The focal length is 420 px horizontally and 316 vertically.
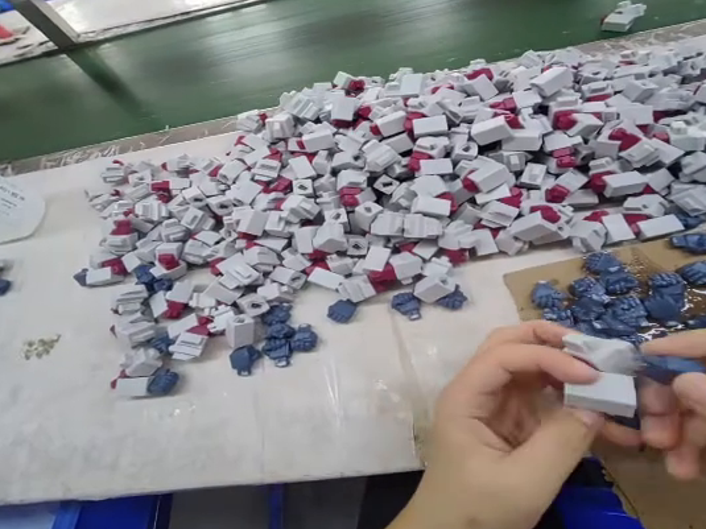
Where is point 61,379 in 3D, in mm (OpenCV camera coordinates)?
(-220, 112, 339)

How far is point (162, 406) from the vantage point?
0.307 meters

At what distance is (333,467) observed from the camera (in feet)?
0.871

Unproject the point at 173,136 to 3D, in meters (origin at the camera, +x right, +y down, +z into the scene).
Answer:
(-0.212, -0.200, 0.466)

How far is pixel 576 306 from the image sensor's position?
0.262 m

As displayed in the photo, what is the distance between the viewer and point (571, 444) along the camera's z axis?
6.84 inches

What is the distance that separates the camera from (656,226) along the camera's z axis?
0.886 feet

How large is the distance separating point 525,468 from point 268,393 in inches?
6.64

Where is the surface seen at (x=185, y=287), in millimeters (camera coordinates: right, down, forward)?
(-129, 22, 329)

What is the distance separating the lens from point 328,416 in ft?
0.909

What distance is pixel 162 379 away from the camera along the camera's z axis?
30.0 cm

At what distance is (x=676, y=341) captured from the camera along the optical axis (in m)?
0.168

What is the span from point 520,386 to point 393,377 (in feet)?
0.277

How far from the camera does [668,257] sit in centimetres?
27.4
